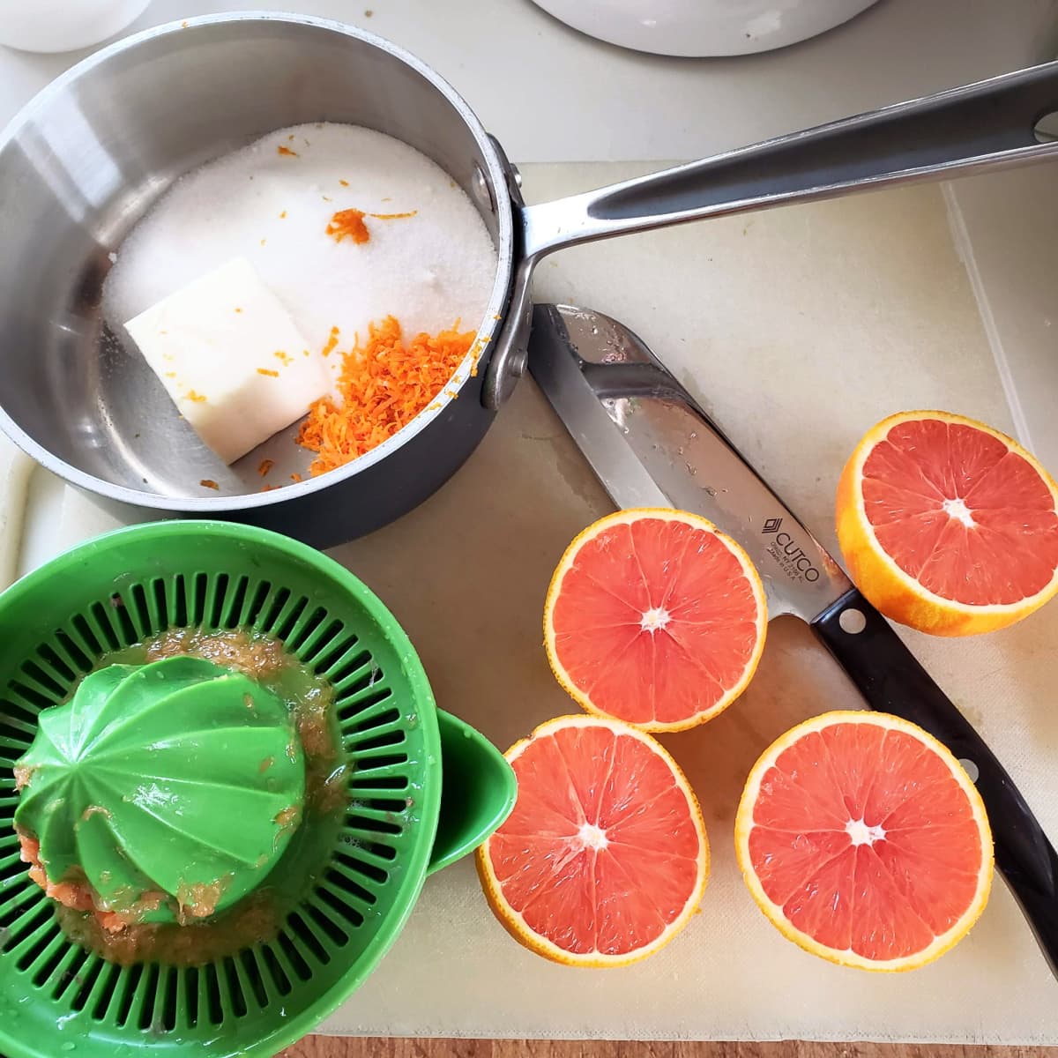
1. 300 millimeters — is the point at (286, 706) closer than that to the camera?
No
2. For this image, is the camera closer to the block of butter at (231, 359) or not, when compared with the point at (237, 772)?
No
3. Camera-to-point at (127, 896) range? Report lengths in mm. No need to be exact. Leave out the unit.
365
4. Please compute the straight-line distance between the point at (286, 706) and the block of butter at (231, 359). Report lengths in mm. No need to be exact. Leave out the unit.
123
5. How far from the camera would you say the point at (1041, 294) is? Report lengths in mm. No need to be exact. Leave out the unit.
515
